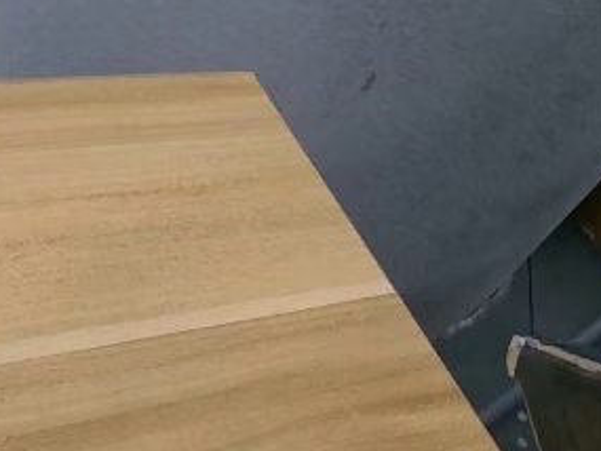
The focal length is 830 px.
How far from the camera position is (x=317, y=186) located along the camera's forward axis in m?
0.265

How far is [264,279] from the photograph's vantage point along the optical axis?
224mm

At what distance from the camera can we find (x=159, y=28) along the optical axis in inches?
20.40

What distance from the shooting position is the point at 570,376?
10.1 centimetres

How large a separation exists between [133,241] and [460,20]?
57.2 cm

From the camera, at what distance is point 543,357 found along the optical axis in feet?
0.354

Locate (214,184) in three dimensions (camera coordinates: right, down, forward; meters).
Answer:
(-0.026, -0.012, 0.245)

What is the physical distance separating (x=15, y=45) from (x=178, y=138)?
0.196 meters

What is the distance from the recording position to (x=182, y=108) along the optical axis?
0.872 ft

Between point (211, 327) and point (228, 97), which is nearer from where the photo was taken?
point (211, 327)

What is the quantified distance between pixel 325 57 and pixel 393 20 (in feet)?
0.198

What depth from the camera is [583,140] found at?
0.968 meters

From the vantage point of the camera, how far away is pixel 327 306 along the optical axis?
0.226 meters

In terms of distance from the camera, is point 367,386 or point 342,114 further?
point 342,114

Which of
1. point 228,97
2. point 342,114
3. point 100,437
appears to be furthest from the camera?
point 342,114

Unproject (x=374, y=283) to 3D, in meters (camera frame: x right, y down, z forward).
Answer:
(0.020, 0.017, 0.241)

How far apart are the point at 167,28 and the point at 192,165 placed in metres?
0.303

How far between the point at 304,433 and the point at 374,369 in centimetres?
3.1

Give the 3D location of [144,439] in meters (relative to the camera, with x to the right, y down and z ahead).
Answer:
(-0.034, 0.046, 0.173)

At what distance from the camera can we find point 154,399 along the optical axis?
0.596 ft

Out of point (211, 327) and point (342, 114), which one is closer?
point (211, 327)

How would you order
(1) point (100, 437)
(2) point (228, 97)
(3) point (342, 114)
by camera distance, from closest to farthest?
(1) point (100, 437)
(2) point (228, 97)
(3) point (342, 114)

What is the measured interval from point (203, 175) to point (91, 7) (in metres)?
0.237
